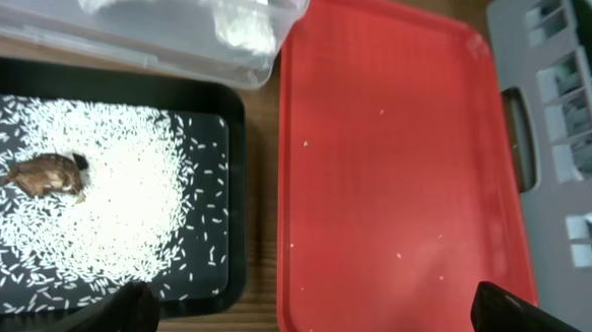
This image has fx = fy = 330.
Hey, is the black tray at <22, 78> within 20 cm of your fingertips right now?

No.

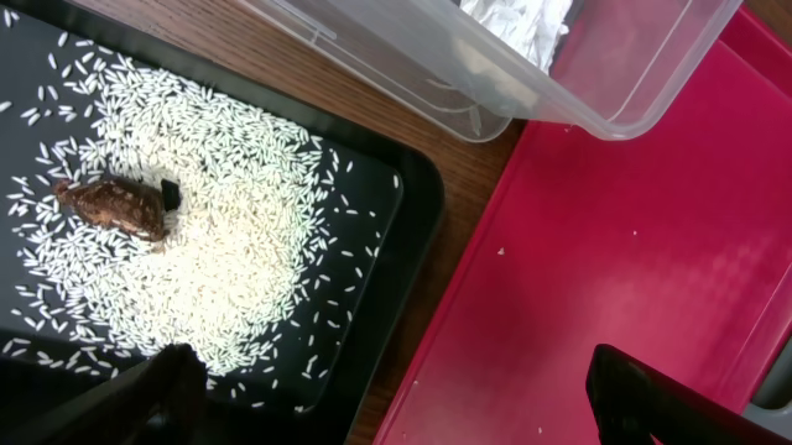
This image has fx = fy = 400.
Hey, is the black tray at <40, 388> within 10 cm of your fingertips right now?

No.

